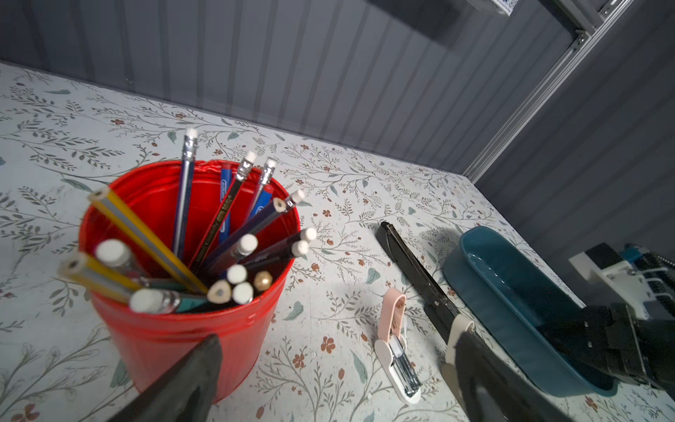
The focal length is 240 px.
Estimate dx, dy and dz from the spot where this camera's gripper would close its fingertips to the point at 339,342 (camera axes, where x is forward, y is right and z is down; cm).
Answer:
(17.5, 0.2, 8.9)

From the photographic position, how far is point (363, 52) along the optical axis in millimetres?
521

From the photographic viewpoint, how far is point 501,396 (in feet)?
0.226

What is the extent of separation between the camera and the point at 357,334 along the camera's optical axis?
0.932 ft

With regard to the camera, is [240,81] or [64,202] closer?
[64,202]

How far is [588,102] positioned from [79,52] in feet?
3.672

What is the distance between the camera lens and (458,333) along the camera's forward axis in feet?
0.890

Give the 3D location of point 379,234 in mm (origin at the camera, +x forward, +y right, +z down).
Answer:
(408, 71, 37)

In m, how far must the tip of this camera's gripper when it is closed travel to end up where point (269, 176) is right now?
0.110

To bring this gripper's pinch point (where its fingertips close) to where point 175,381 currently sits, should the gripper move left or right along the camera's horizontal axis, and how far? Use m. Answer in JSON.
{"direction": "left", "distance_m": 0.047}

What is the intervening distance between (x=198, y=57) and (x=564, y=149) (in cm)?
92.3

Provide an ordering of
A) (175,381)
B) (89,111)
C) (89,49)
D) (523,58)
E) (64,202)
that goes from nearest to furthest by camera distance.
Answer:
(175,381)
(64,202)
(89,111)
(89,49)
(523,58)

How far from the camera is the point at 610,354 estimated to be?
25.9 centimetres

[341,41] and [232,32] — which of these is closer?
[232,32]

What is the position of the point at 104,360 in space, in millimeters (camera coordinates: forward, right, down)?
(186, -184, 110)

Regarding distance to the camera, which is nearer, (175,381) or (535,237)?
(175,381)

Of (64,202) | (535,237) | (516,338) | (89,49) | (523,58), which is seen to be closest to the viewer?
(64,202)

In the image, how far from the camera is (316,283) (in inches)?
12.17

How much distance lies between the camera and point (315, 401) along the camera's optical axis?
0.729 ft

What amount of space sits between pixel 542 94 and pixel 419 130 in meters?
0.375

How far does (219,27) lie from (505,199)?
89.4cm

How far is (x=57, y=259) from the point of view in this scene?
0.218 meters

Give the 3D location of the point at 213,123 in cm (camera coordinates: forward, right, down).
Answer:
(45.7, -23.9, -15.7)

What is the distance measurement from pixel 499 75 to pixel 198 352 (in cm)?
84.2

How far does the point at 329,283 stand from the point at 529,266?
37.8cm

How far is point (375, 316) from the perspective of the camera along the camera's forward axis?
0.311 m

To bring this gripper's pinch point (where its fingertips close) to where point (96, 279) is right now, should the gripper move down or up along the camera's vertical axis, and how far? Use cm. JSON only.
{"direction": "up", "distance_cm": 3.1}
